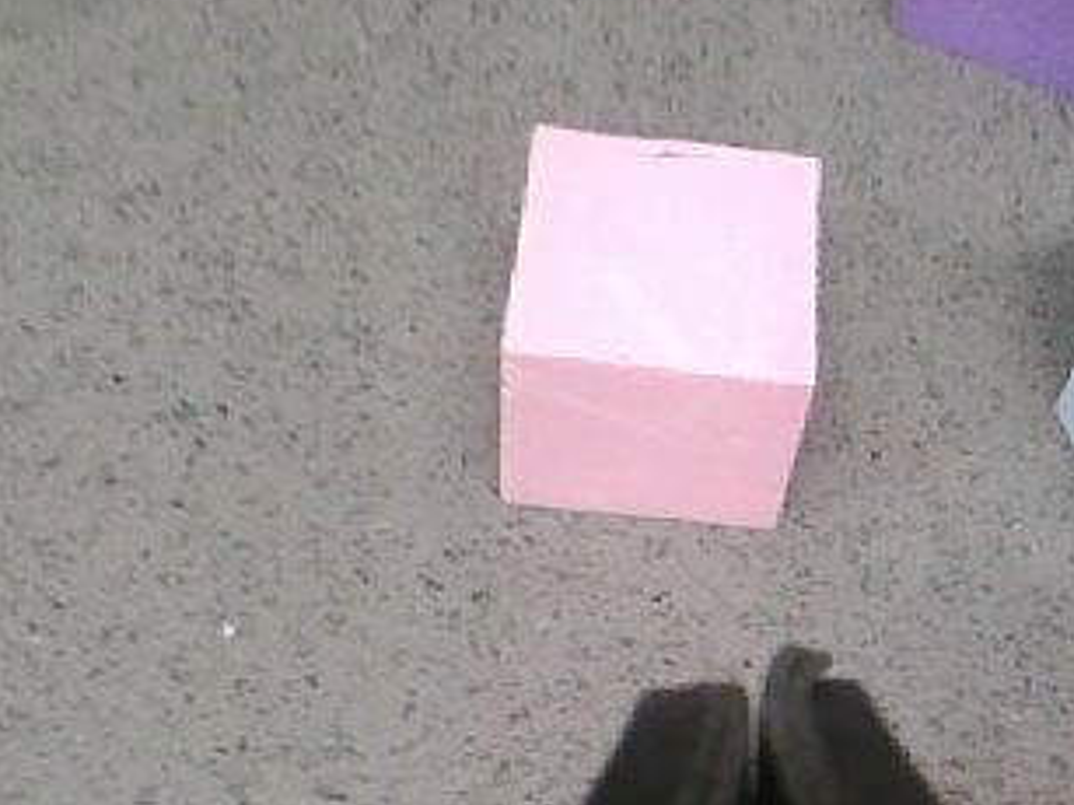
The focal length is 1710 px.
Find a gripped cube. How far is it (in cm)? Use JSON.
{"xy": [659, 351], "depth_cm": 33.4}
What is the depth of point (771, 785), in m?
0.111
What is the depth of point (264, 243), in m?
0.411
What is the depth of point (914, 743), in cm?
35.9
